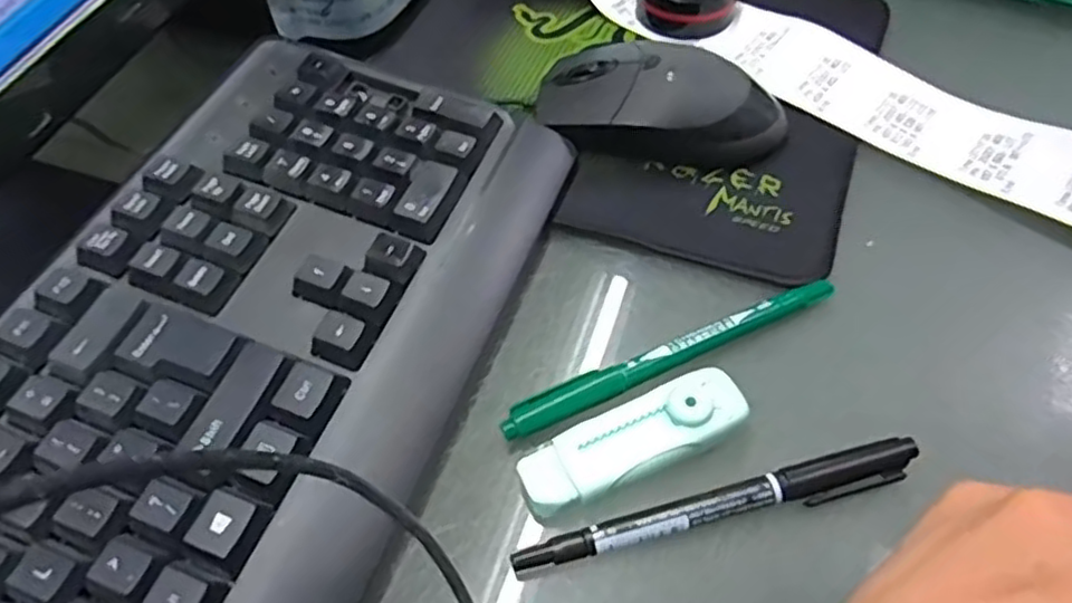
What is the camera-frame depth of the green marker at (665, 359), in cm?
27.6
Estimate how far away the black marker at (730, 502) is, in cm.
24.2
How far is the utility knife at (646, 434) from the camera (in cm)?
25.2
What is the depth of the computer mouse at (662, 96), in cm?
33.7
